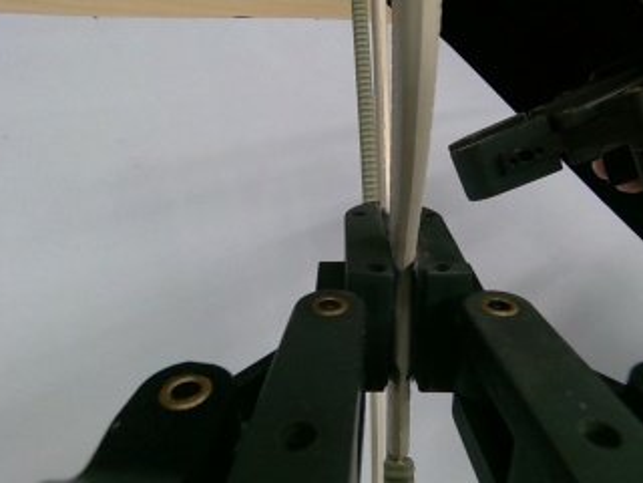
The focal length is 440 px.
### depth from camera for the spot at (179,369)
6.6 cm.

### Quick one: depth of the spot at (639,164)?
The spot at (639,164) sits about 16.1 cm away.

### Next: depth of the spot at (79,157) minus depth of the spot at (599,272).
-11.3 cm, approximately.

